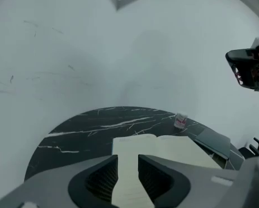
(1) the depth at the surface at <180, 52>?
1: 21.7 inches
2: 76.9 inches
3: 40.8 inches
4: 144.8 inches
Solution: 1
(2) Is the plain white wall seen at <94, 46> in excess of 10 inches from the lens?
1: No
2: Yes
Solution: 2
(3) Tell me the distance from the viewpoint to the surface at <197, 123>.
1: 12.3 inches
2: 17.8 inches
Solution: 2
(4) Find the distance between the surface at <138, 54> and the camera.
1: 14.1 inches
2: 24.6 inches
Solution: 2
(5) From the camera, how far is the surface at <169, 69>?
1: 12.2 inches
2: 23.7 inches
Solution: 2
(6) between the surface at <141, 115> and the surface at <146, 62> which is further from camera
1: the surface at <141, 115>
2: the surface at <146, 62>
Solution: 2
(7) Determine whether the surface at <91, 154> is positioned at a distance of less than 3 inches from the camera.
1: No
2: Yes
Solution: 1
